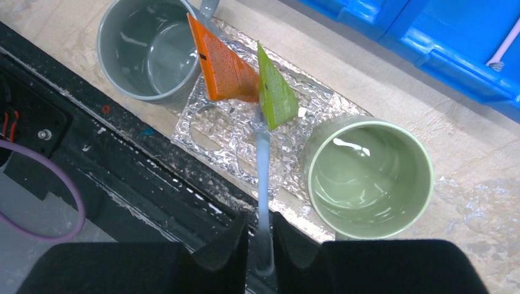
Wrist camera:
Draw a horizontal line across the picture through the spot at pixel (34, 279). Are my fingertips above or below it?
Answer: above
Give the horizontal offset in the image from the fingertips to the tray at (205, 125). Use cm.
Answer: left: 4.5 cm
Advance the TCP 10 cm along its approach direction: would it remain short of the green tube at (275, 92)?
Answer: no
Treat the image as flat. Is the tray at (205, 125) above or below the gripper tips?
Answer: above
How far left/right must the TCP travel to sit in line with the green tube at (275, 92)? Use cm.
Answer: right: 0.9 cm
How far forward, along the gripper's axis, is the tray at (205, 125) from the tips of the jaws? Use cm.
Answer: 9.1 cm
